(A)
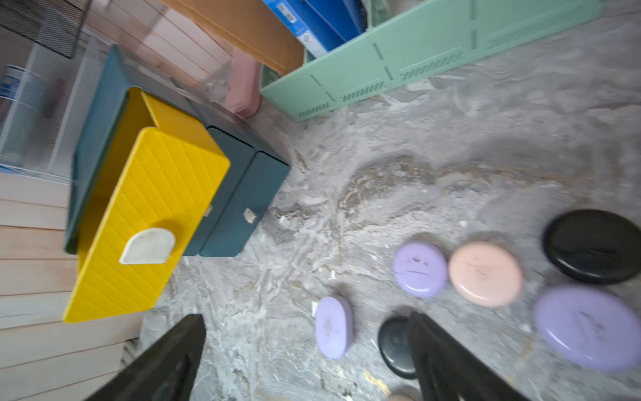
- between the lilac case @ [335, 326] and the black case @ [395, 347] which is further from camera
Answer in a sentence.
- Looking at the lilac case @ [335, 326] and the black case @ [395, 347], the one further back is the lilac case.
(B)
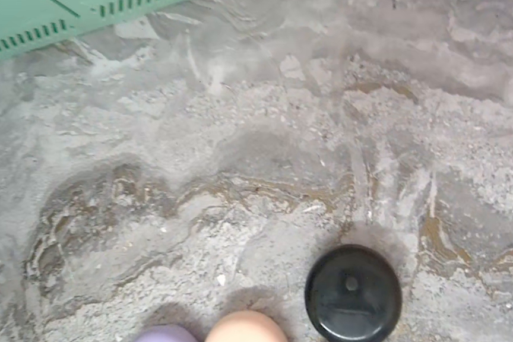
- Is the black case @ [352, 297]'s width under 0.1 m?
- Yes.
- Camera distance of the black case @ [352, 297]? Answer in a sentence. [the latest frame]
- The black case @ [352, 297] lies at roughly 0.199 m from the camera.
